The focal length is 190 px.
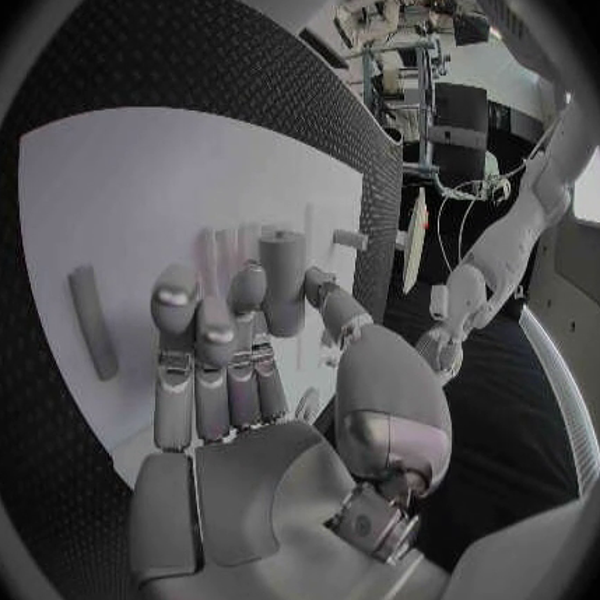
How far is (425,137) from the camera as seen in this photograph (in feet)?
2.525

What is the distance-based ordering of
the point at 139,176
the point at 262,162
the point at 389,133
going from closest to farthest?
the point at 139,176
the point at 262,162
the point at 389,133

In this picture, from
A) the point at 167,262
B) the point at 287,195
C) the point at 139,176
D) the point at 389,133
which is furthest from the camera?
the point at 389,133

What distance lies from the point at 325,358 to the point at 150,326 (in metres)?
0.273

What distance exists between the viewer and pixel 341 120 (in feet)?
0.705

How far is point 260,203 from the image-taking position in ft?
0.474

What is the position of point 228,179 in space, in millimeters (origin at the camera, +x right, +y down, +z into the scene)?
(-50, -70, 118)

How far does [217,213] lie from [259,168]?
4.7 cm

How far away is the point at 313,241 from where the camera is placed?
0.688ft

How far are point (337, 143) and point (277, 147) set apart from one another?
0.393 ft

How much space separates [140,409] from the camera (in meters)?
0.096

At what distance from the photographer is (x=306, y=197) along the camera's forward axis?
188mm

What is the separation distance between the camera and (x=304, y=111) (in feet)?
0.526

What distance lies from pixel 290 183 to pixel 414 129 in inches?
73.80

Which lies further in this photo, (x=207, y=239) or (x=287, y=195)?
(x=287, y=195)

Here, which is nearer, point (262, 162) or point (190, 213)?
point (190, 213)

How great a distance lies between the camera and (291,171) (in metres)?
0.162

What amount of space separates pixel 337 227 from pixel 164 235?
21.2 cm

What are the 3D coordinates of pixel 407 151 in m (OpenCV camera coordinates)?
(1.050, -1.158, 1.443)

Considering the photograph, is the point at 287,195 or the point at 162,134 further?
the point at 287,195

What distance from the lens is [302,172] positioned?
175 mm

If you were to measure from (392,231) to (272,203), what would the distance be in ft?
1.686

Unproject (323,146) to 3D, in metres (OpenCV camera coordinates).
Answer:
(0.030, -0.149, 0.197)
